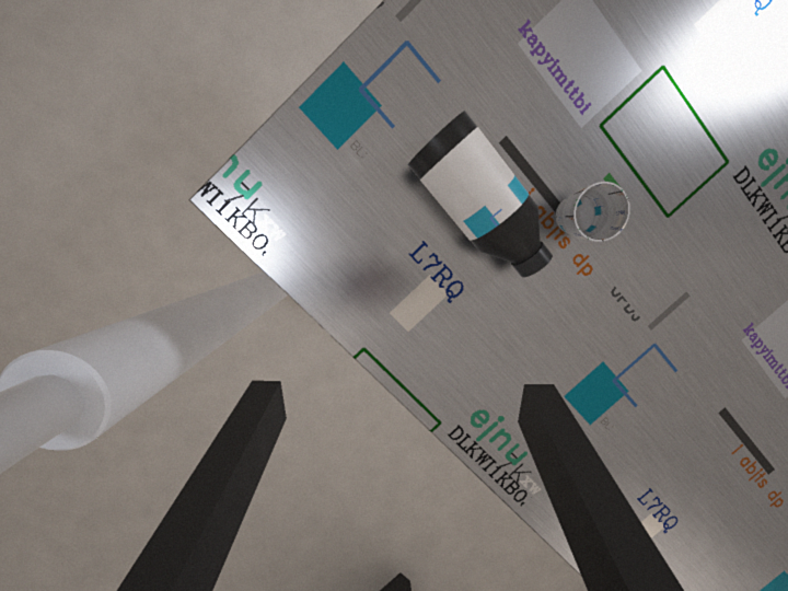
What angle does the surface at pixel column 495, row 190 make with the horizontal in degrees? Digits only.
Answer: 3
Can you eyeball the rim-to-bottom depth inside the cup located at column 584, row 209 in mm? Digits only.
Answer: 36
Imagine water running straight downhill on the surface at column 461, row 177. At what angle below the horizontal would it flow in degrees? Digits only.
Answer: 23
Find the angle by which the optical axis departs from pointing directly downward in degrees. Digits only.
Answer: 11
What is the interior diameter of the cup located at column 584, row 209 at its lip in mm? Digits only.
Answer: 44
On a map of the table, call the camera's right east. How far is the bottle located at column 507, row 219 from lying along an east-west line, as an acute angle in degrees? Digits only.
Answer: 48
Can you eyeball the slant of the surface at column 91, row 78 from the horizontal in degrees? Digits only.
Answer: 0
